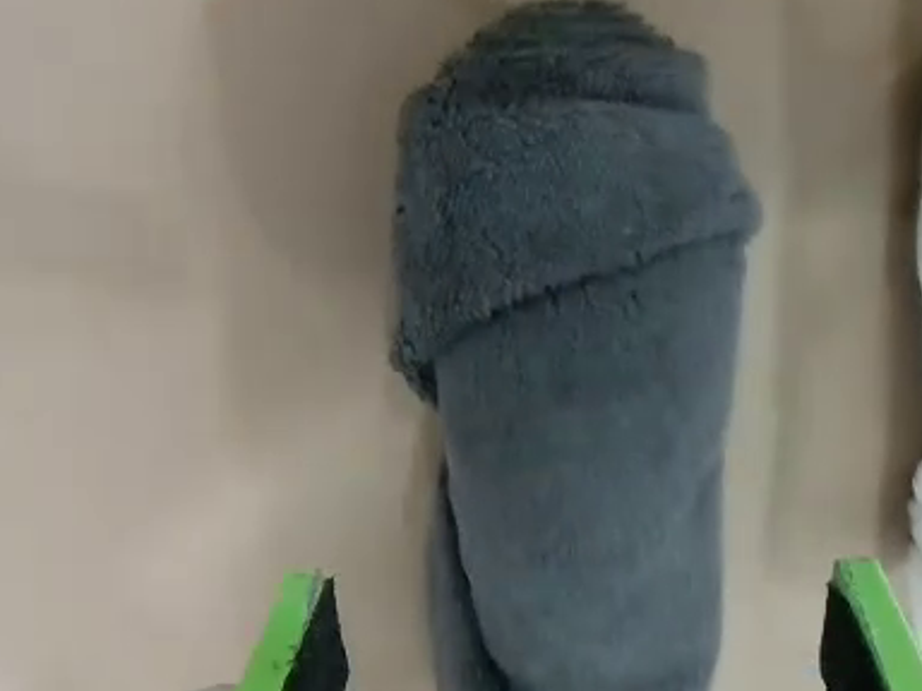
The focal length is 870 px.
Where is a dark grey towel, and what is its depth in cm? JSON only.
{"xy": [572, 404], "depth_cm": 17.5}
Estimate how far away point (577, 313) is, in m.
0.17
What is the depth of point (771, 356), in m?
0.27
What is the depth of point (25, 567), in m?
0.21
